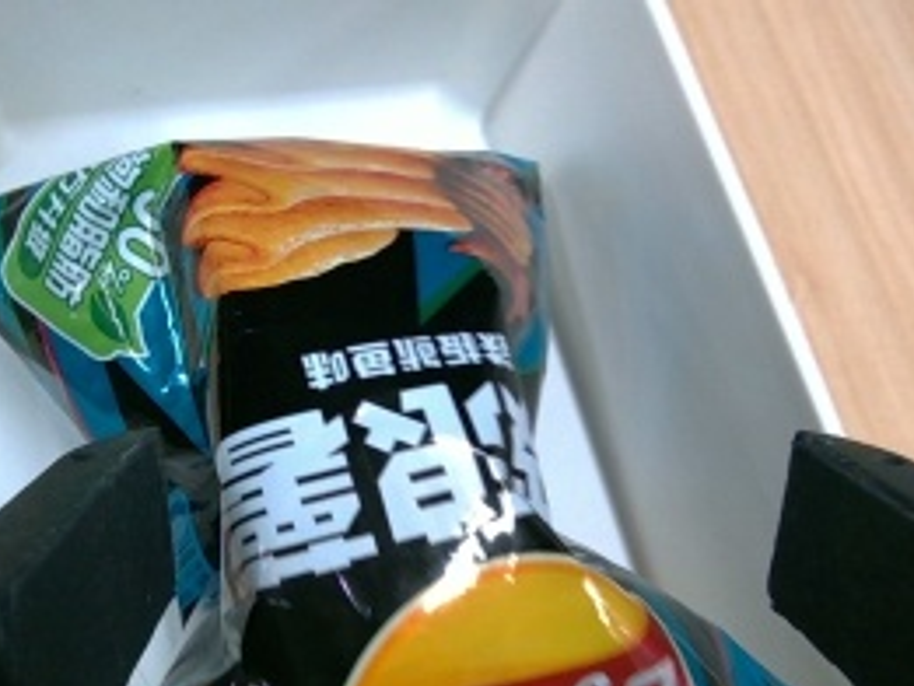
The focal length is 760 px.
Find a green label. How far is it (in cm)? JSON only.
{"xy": [82, 257], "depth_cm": 15.1}
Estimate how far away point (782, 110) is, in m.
0.301
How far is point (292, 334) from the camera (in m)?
0.114
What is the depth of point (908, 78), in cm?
32.4
